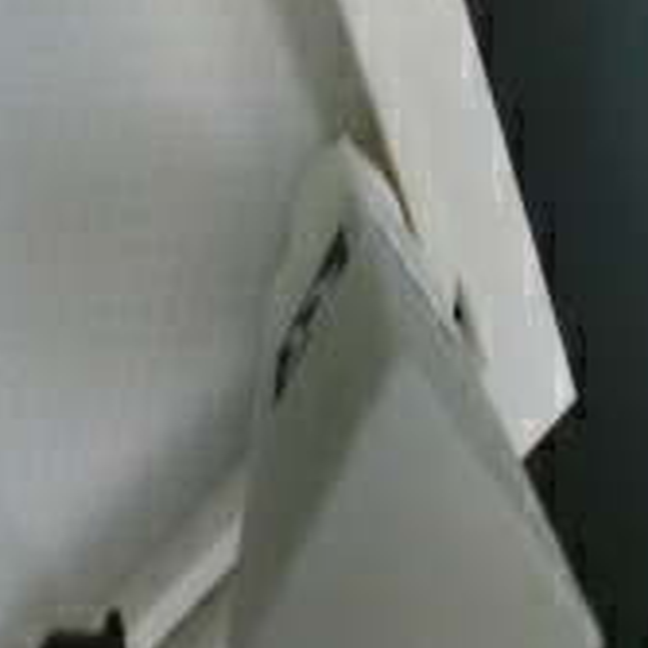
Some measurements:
### what depth is pixel (397, 595) at
Answer in meters.
0.064m.

### Tell me the distance from the viewpoint to pixel (285, 98). Answer in meters.
0.185m.

### How far into the scene is pixel (351, 545), counting from the camera, in meters?
0.063m.

